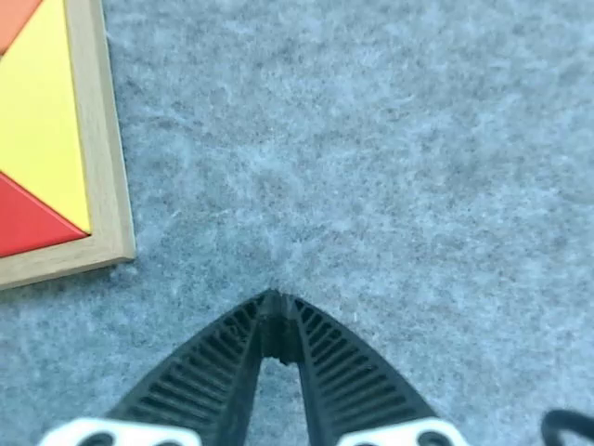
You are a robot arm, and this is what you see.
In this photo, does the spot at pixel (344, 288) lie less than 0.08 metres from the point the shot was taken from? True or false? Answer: false
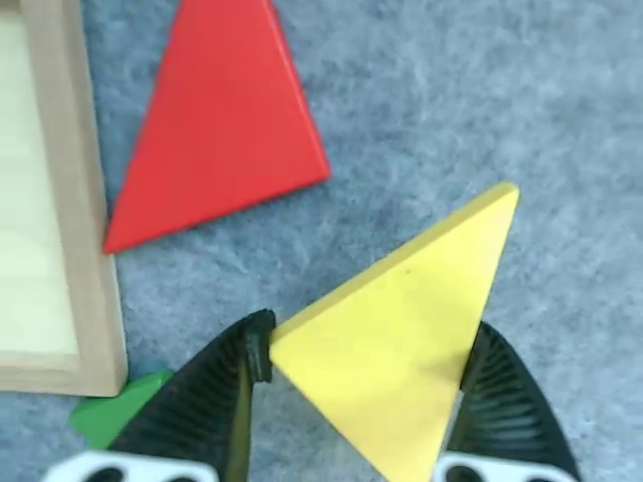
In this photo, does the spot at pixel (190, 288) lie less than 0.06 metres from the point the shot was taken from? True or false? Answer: false
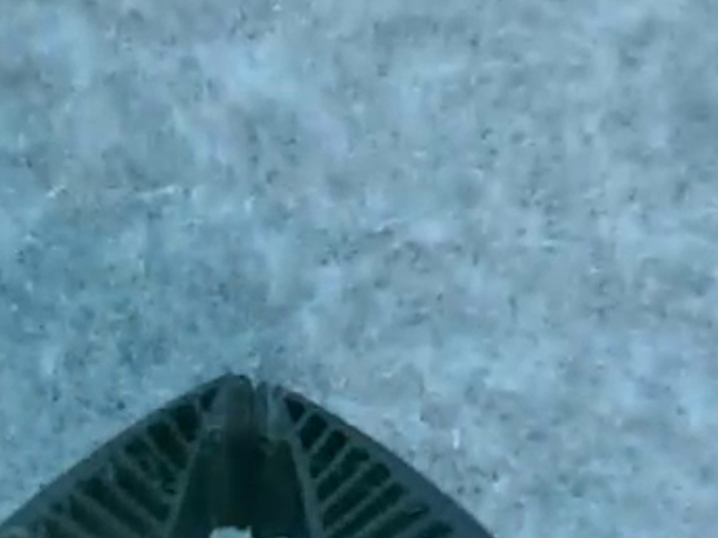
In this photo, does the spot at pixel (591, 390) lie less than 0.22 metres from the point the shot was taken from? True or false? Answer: true
